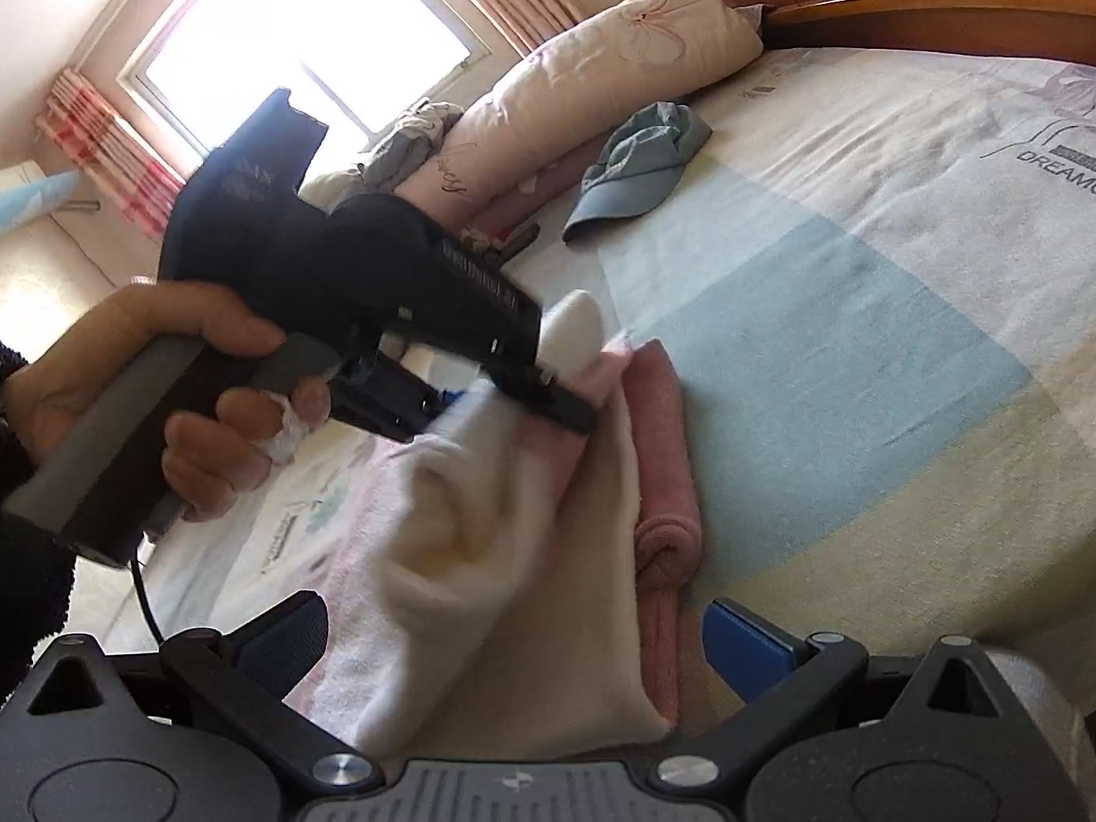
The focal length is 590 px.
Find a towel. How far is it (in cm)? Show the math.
Position in the image: (665, 536)
Edges: (634, 533), (700, 529)
Apparent size = sqrt((700 - 634)**2 + (533 - 529)**2) = 66 px
Physical size ~ 2.8 cm
Distance = focal length * physical size / apparent size = 590 * 2.8 / 66 = 25.0 cm
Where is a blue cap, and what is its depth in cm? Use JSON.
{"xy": [639, 163], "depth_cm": 60.5}
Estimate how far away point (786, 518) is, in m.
0.220
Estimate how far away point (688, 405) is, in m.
0.314
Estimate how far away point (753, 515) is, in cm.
23.3
